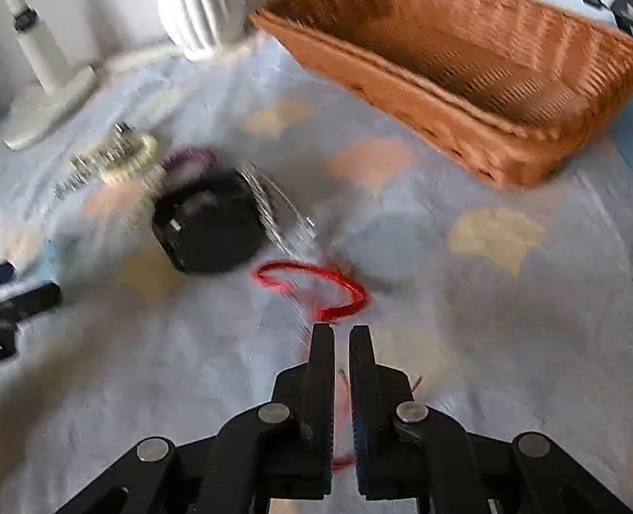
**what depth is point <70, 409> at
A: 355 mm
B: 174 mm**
B

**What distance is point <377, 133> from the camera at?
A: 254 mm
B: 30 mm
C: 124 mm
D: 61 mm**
A

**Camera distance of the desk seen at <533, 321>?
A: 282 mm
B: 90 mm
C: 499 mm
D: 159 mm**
D

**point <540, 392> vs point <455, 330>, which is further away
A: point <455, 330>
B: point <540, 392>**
A

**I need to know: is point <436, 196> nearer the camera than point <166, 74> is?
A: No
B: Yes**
B

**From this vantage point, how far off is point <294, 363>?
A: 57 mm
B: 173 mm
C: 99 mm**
B

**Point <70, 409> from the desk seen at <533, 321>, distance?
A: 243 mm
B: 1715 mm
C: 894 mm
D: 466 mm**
A

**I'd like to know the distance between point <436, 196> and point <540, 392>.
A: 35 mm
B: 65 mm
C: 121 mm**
C

